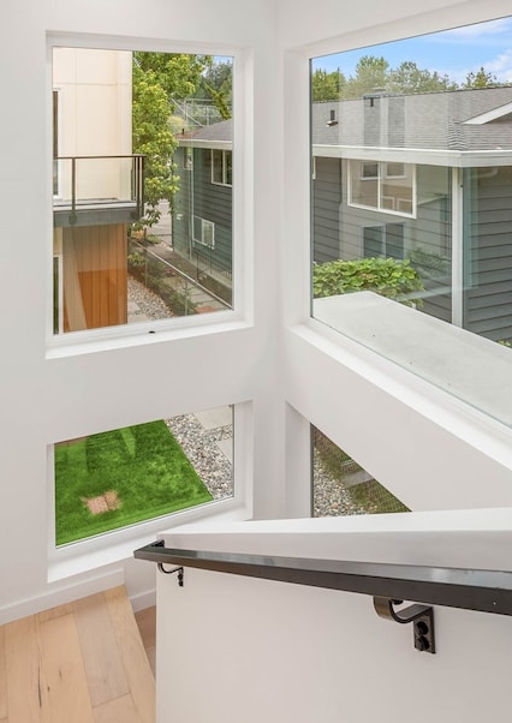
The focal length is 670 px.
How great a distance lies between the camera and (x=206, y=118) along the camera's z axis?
363cm

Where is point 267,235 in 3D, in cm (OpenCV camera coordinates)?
(6, -72, 379)

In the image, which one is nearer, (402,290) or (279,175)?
(402,290)

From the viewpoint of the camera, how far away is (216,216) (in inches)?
149

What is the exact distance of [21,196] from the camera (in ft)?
9.93

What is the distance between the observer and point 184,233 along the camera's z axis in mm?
3728

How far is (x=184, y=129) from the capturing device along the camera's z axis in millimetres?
3582

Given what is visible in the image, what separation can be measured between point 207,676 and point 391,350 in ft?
5.89

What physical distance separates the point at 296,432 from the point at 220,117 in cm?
189

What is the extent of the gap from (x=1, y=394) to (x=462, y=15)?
2.54 metres

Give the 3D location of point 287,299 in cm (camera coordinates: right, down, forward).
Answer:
(18, -36, 383)

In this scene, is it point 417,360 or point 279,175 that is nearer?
point 417,360

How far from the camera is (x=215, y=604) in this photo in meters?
1.76

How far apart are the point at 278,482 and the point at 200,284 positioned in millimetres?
1318

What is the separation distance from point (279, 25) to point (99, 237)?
58.6 inches

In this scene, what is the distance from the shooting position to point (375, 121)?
307 centimetres

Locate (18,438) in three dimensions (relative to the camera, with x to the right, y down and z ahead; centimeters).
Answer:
(-116, 38, 324)

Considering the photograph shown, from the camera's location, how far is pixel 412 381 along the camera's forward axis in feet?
9.86

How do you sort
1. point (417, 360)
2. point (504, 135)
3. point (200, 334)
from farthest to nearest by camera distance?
point (200, 334) > point (417, 360) > point (504, 135)

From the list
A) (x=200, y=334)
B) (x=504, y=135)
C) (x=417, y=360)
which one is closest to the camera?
(x=504, y=135)

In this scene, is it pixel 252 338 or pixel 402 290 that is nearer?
pixel 402 290

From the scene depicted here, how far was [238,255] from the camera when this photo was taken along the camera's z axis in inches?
152

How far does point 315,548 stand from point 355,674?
205 millimetres
